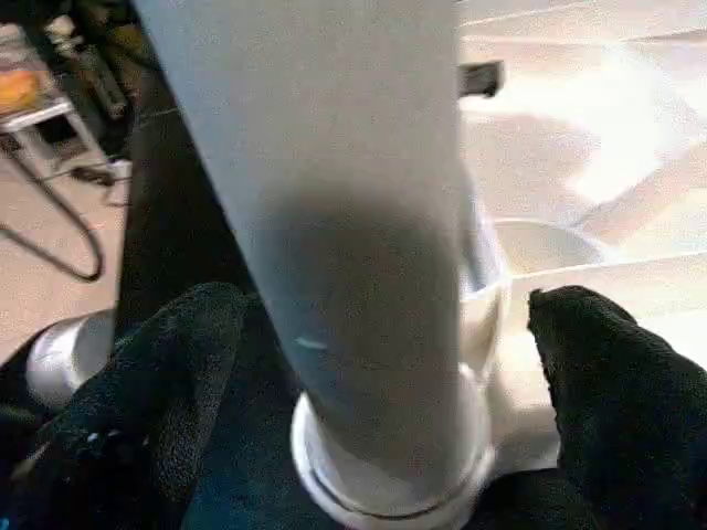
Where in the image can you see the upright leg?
(333, 221)

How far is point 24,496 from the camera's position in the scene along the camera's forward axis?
0.174ft

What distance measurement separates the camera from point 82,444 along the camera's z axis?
5.6 centimetres

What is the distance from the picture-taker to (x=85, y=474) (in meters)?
0.055

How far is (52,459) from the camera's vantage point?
5.5 centimetres
